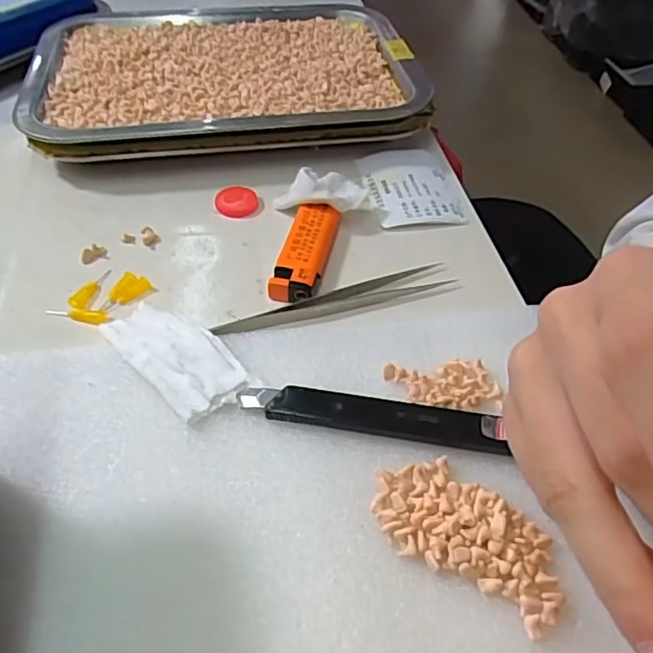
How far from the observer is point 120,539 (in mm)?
206

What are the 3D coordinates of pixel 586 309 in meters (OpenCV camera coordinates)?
(0.066, -0.004, 0.146)

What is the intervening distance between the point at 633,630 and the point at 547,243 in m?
0.581

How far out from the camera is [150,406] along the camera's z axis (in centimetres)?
24.3

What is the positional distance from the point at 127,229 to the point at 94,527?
7.00 inches

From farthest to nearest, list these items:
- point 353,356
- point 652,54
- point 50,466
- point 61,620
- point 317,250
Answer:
point 652,54
point 317,250
point 353,356
point 50,466
point 61,620

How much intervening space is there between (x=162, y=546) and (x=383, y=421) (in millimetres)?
96

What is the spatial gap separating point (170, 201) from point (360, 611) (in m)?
0.254

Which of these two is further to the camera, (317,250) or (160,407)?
(317,250)

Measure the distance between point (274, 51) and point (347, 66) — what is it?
0.059 metres

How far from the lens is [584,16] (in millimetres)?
2072

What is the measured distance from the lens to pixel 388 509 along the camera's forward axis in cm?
21.4

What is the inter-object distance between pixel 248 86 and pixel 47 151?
0.135m

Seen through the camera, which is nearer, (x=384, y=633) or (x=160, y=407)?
(x=384, y=633)

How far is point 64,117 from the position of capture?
35.8 centimetres

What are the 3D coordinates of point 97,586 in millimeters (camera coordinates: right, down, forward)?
(-78, 88, 196)

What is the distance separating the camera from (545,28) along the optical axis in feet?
7.504

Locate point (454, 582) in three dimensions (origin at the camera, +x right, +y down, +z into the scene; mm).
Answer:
(44, 89, 200)

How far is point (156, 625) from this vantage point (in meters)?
0.188

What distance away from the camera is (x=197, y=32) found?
1.469ft

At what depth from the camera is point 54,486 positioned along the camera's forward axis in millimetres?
219

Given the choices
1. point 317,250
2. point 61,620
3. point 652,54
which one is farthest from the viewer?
point 652,54

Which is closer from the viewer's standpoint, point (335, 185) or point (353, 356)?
point (353, 356)
